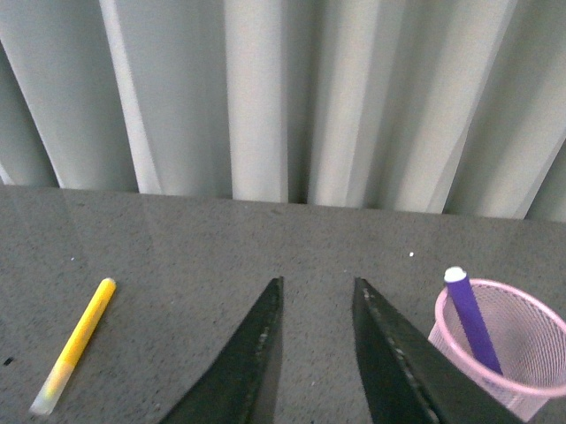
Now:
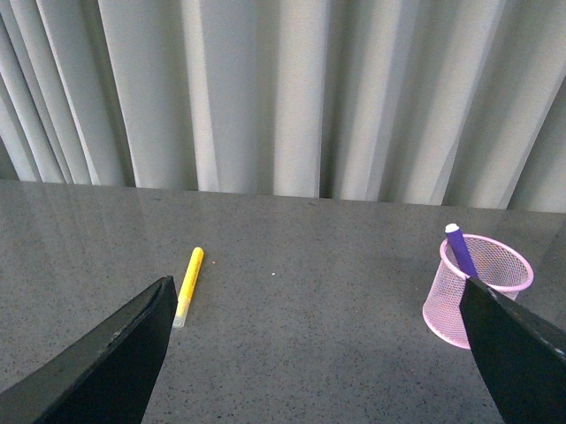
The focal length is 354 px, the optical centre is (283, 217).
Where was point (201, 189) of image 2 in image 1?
[140, 190]
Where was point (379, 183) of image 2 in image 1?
[364, 185]
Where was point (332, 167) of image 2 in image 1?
[304, 164]
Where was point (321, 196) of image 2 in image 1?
[290, 200]
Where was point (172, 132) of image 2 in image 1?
[97, 120]
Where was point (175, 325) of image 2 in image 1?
[39, 411]
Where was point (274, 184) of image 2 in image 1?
[232, 184]
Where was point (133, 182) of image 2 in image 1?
[56, 181]
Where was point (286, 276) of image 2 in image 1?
[223, 323]
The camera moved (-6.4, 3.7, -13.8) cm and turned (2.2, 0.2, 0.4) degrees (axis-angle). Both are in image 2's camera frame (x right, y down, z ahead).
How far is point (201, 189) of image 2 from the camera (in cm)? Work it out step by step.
In image 1: (140, 190)
Lens distortion: small
Without the rotation = (140, 190) rotated by (-2.2, -0.2, -0.4) degrees = (139, 205)
Disparity in x = 139 - 201 = -62 px
Pixels from centre = 139 - 283 = -144 px
Depth = (focal length × move right - pixels from centre × move ahead) / disparity = (354 × (-6.4) - (-144) × (-13.8)) / (-62) = (-2265.6 - 1987.2) / (-62) = -4252.8 / (-62) = 68.6 cm
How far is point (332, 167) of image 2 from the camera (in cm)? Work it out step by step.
In image 1: (304, 164)
Lens distortion: small
Without the rotation = (304, 164) rotated by (-2.2, -0.2, -0.4) degrees = (302, 178)
Disparity in x = 302 - 332 = -30 px
Pixels from centre = 302 - 283 = 19 px
Depth = (focal length × move right - pixels from centre × move ahead) / disparity = (354 × (-6.4) - 19 × (-13.8)) / (-30) = (-2265.6 - (-262.2)) / (-30) = -2003.4 / (-30) = 66.8 cm
